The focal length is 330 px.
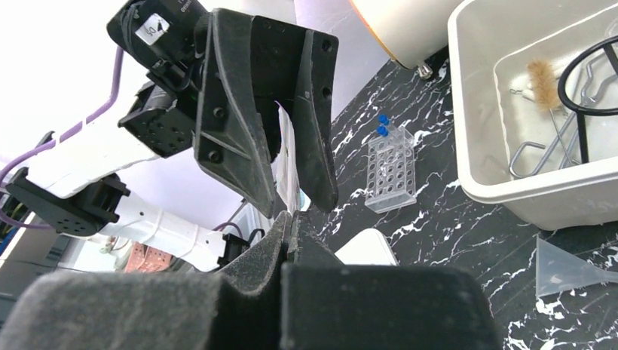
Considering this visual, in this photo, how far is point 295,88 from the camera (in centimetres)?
22.6

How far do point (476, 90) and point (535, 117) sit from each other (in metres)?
0.109

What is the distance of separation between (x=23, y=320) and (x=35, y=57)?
32.58 inches

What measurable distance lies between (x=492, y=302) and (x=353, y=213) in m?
0.275

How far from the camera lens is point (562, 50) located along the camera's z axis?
1.409 ft

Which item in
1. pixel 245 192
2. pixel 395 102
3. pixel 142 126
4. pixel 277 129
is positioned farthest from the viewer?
pixel 395 102

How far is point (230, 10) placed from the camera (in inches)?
7.42

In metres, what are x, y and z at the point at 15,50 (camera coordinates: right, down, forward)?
(-0.561, -0.237, 0.622)

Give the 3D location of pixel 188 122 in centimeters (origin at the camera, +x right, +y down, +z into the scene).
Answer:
(-11.1, -4.8, 30.0)

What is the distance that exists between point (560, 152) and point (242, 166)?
384mm

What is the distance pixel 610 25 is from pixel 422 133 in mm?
265

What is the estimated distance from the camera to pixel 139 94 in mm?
340

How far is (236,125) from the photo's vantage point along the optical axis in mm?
203

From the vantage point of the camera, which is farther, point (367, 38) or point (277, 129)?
point (367, 38)

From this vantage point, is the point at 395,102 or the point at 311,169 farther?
the point at 395,102

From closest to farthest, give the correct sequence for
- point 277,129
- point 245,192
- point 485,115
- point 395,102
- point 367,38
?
point 245,192 < point 277,129 < point 485,115 < point 395,102 < point 367,38

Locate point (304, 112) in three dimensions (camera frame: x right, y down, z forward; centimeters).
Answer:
(-0.3, -4.1, 21.6)

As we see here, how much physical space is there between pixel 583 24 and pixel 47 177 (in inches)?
27.03

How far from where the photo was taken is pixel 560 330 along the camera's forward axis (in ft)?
1.020

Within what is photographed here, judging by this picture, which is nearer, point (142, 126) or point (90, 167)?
point (142, 126)

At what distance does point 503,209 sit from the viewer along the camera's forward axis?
40.4cm

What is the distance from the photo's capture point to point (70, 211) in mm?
423

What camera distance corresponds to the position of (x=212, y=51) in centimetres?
19.7
